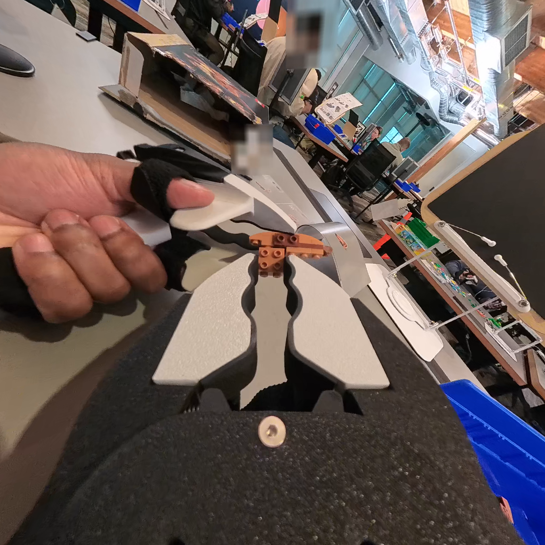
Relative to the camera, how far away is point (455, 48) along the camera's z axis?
456.5 centimetres

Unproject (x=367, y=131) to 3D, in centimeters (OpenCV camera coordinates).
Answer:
(157.1, -233.0, 377.2)

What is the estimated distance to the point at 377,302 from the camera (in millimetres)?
453

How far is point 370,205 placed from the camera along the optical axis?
13.214 ft

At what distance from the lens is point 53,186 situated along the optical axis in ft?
0.382

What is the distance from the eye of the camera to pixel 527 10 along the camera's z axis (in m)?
2.578

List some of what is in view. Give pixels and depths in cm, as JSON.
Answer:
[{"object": "small orange-brown studded plate", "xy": [270, 256], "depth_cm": 14.0}, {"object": "open cardboard box", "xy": [176, 76], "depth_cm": 48.9}, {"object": "curled instruction booklet", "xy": [339, 236], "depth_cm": 39.7}, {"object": "wider brown lego assembly", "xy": [297, 242], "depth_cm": 14.6}, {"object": "white stand", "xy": [407, 324], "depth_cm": 45.9}]

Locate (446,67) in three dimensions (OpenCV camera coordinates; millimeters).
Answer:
(3722, -4364, 4880)

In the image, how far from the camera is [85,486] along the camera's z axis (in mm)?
42

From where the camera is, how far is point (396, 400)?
0.060m

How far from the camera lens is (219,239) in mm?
172

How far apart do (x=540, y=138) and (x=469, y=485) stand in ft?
2.147

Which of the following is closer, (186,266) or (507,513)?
(186,266)

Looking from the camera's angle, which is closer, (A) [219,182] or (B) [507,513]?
(A) [219,182]

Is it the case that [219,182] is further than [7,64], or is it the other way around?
[7,64]

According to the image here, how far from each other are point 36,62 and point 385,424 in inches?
20.74

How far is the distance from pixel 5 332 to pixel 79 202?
91mm

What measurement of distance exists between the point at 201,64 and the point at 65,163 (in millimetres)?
544
